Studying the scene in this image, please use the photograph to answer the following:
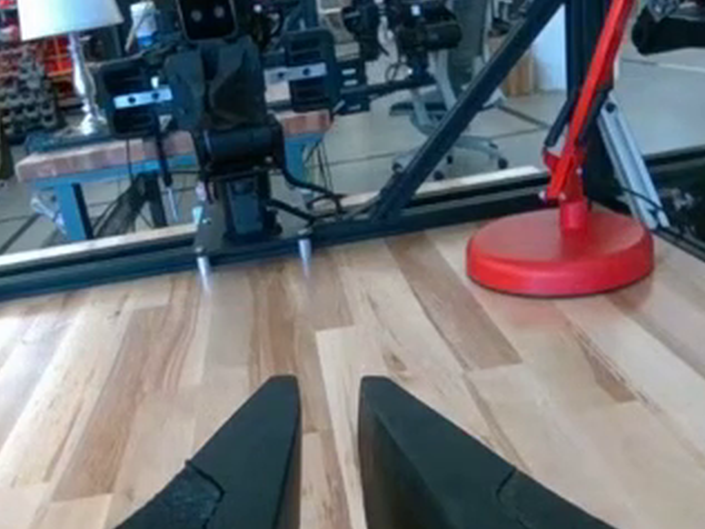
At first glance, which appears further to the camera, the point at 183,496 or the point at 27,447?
the point at 27,447

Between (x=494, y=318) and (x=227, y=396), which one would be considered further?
(x=494, y=318)

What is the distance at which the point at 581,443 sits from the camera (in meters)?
0.397

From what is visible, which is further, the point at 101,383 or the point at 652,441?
the point at 101,383

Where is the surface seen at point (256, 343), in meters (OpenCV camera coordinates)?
(-0.078, 0.063, 0.573)

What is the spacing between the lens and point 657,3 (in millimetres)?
982

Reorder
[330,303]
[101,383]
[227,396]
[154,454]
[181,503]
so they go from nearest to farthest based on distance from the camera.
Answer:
[181,503], [154,454], [227,396], [101,383], [330,303]

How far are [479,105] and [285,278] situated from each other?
0.268 m

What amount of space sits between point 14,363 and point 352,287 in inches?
12.05

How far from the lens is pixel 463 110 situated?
76.0 cm

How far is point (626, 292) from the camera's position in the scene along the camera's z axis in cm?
57.2

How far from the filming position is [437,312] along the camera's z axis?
0.583m

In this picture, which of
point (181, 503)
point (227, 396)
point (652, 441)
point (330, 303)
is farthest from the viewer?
point (330, 303)

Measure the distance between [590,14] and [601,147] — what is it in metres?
0.129

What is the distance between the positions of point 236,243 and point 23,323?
0.233m

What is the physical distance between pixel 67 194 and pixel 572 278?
1487mm

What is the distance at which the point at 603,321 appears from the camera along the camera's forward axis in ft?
1.741

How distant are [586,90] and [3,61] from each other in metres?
4.577

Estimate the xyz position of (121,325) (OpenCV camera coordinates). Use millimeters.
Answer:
(-215, 56, 645)

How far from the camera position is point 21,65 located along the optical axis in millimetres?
4351

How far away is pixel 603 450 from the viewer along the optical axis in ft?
1.277

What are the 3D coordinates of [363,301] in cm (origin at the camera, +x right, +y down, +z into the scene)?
(0.7, 3.2, 62.3)

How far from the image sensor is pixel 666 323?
0.515 m
